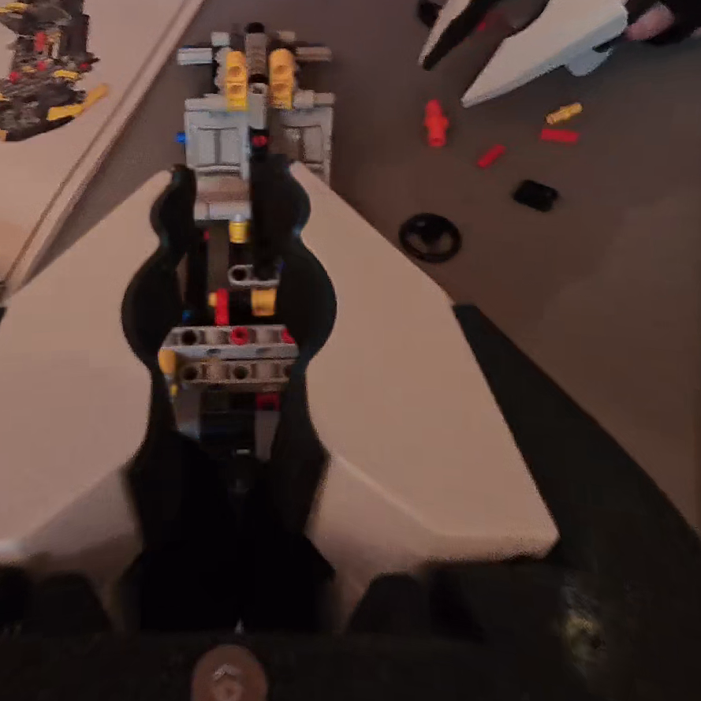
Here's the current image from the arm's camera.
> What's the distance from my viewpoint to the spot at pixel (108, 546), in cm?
6.8 cm
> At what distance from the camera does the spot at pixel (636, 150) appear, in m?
0.298 m
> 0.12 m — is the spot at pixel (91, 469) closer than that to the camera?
yes
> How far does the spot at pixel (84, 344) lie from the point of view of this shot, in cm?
8.4 cm
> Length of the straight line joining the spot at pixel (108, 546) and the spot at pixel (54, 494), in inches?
0.3 in
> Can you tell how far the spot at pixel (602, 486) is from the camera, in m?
0.079 m
